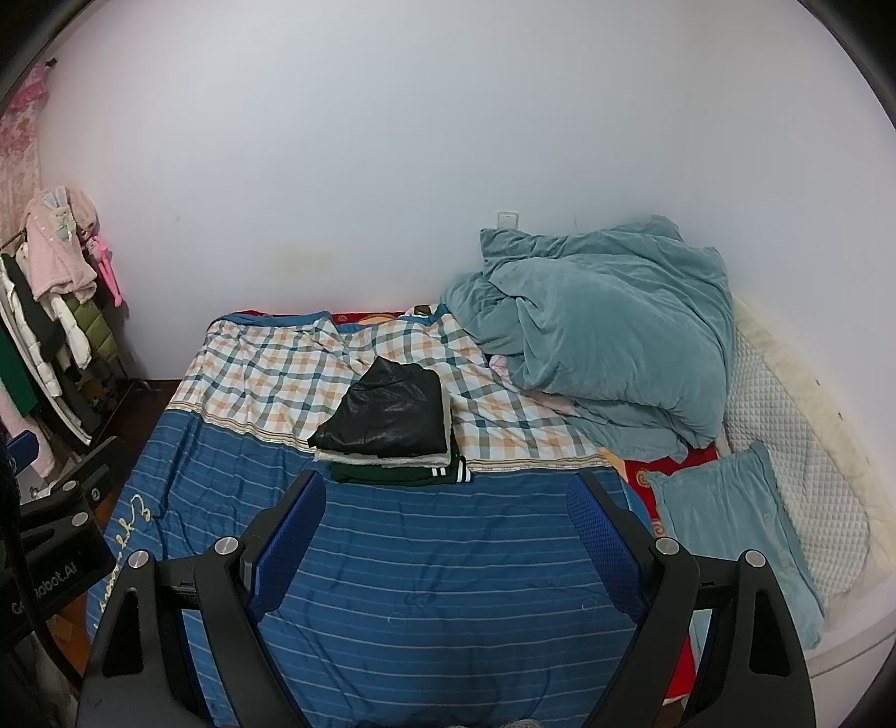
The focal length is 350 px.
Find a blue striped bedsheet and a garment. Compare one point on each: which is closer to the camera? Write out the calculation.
Blue striped bedsheet: pixel (437, 605), depth ~ 66.1 cm
Garment: pixel (390, 413), depth ~ 85.7 cm
Compare the depths: 66.1 < 85.7
Closer to the camera: blue striped bedsheet
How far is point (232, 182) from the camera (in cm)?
104.5
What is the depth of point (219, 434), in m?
0.963
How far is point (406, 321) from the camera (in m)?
1.347
